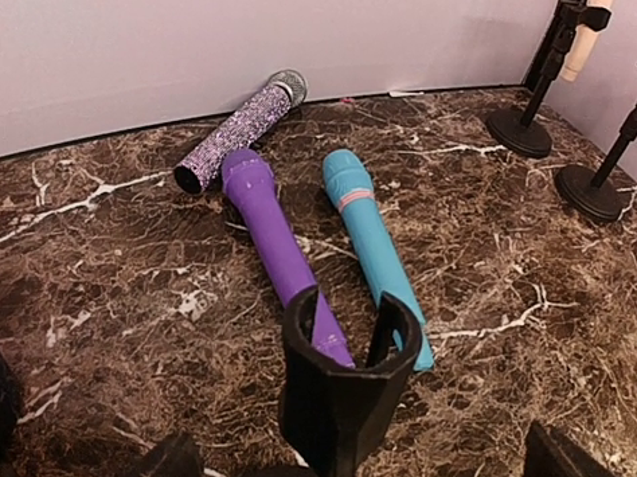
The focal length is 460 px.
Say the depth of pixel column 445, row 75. 28.0 inches
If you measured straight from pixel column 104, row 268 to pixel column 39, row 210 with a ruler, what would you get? 4.1 inches
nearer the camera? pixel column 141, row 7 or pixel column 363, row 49 pixel column 141, row 7
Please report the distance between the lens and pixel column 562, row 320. 16.1 inches
